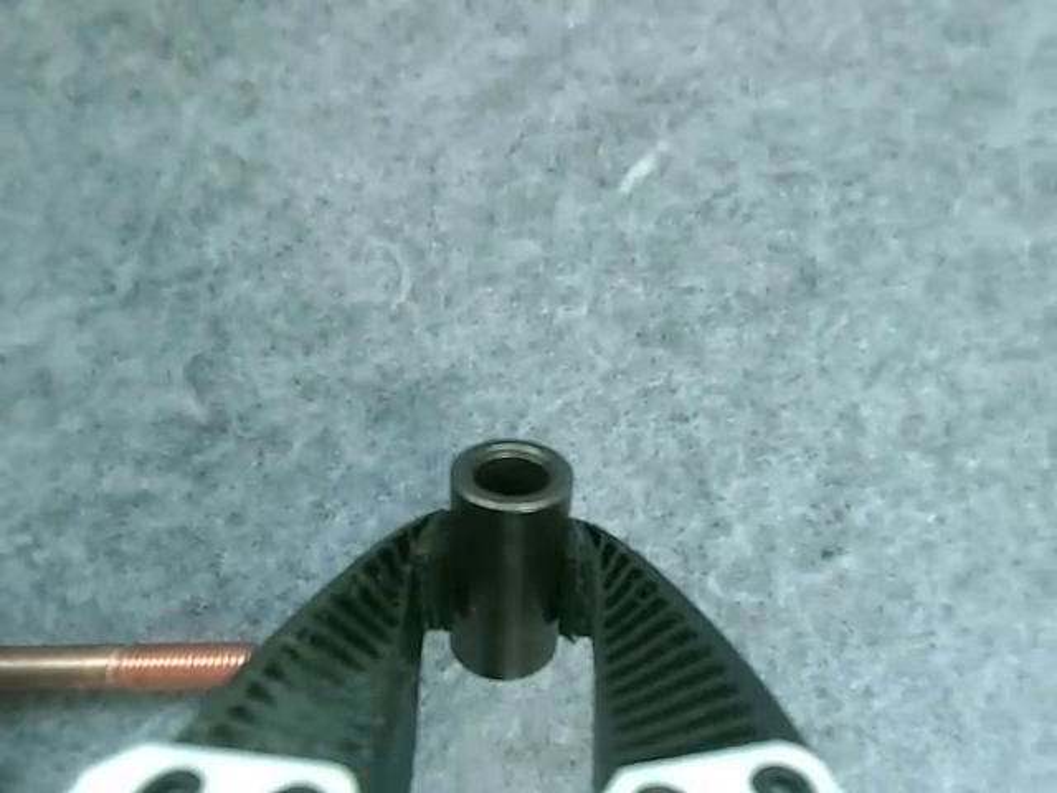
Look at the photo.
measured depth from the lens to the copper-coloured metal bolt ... 15.4 cm
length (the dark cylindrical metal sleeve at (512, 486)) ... 3.9 cm
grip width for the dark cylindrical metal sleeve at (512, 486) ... 1.7 cm
